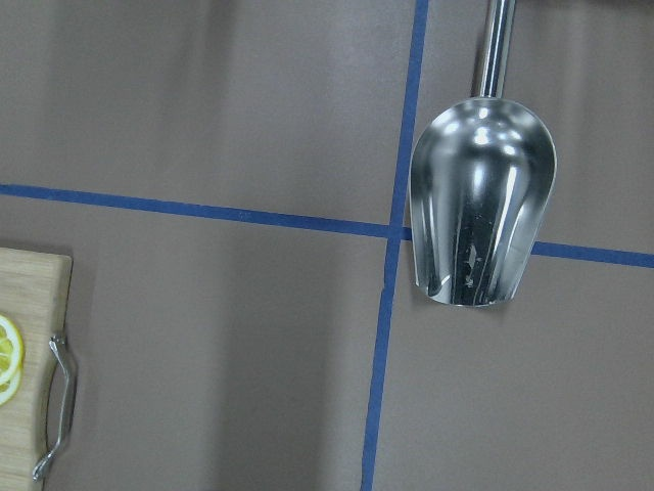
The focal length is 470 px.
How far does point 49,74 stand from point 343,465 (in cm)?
40.5

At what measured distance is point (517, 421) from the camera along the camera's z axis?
13.89 inches

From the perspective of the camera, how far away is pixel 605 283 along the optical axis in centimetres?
35.1

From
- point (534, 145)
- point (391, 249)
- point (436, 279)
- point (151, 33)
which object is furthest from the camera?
point (151, 33)

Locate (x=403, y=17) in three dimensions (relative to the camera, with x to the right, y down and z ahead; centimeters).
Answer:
(5.9, -17.9, 37.5)

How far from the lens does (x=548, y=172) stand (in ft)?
1.046

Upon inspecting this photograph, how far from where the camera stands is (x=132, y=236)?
38.9 centimetres

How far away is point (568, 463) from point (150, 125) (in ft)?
1.373

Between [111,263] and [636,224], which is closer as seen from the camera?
[636,224]

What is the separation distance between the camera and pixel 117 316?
1.269 ft

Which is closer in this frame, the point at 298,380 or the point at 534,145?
the point at 534,145

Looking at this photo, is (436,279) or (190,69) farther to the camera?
(190,69)

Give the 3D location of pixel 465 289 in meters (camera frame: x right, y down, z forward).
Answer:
(0.099, 0.033, 0.342)

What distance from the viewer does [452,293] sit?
0.345 m

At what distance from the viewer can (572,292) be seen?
0.353m

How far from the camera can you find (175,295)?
0.383 metres

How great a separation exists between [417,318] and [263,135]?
0.190 metres

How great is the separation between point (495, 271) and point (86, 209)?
0.329 m

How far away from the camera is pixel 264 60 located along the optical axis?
0.384 meters

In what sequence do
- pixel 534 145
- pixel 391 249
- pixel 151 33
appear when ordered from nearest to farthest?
pixel 534 145
pixel 391 249
pixel 151 33

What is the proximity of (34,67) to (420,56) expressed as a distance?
1.072ft

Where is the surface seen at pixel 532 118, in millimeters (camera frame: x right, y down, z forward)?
(136, -84, 314)

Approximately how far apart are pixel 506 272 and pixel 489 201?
0.171 ft
